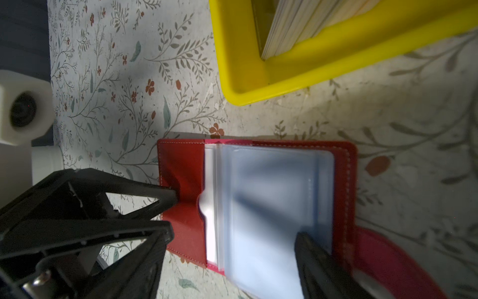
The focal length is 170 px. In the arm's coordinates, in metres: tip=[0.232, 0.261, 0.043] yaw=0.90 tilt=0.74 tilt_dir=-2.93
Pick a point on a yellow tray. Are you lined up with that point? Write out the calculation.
Yellow tray: at (402, 25)
Spot straight below the gripper: (250, 223)
Gap right in the picture ≈ 0.073 m
Gap up in the picture ≈ 0.100 m
Picture right, in the arm's axes = (cos(yaw), sin(yaw)) = (cos(0.90), sin(0.90)) = (0.622, 0.783)
Picture up, in the arm's axes = (-sin(yaw), cos(yaw)) = (-0.783, 0.622)
Move = gap right × picture right + gap up × picture up = 0.073 × (0.622, 0.783) + 0.100 × (-0.783, 0.622) = (-0.033, 0.119) m
Target = tip + move = (0.232, 0.261) + (-0.033, 0.119) = (0.199, 0.380) m
Length of the move = √((-0.033)² + 0.119²) = 0.123 m
Lined up (within 0.02 m)? 0.123 ≥ 0.02, so no
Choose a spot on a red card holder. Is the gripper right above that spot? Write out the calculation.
Red card holder: at (180, 153)
Spot straight below the gripper: (250, 223)
Gap right in the picture ≈ -0.072 m
Gap up in the picture ≈ 0.044 m
Picture right, in the arm's axes = (cos(yaw), sin(yaw)) = (cos(0.90), sin(0.90)) = (0.622, 0.783)
Picture up, in the arm's axes = (-sin(yaw), cos(yaw)) = (-0.783, 0.622)
Move = gap right × picture right + gap up × picture up = -0.072 × (0.622, 0.783) + 0.044 × (-0.783, 0.622) = (-0.079, -0.029) m
Target = tip + move = (0.232, 0.261) + (-0.079, -0.029) = (0.153, 0.232) m
Length of the move = √((-0.079)² + (-0.029)²) = 0.084 m
Lined up (within 0.02 m)? 0.084 ≥ 0.02, so no
